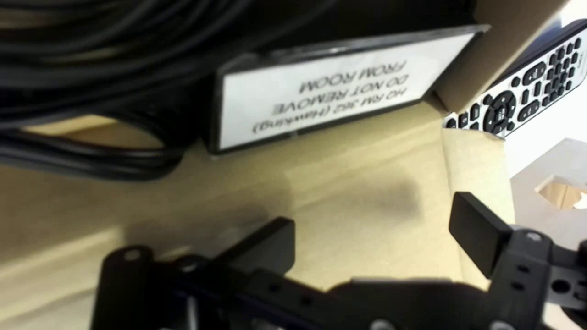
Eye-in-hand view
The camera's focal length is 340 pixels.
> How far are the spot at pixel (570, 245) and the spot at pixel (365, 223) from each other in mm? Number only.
200
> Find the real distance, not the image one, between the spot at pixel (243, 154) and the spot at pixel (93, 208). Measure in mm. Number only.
54
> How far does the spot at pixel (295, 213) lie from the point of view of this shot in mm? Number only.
143
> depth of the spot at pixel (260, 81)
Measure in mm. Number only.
100
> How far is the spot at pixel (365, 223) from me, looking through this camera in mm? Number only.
159
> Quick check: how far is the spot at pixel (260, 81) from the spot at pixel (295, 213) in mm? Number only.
64
